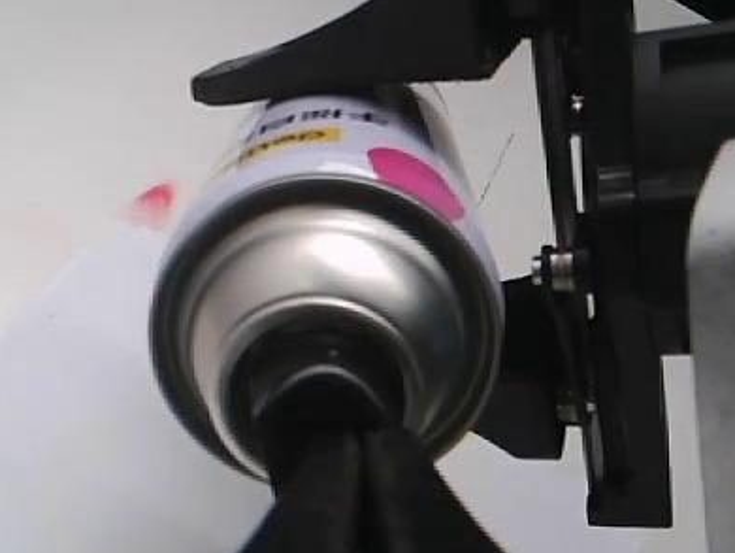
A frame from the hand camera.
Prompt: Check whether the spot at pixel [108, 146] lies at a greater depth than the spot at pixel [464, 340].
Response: yes

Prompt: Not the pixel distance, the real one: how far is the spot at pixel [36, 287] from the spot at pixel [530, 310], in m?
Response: 0.195m

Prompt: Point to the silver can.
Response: [321, 255]

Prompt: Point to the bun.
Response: not in frame

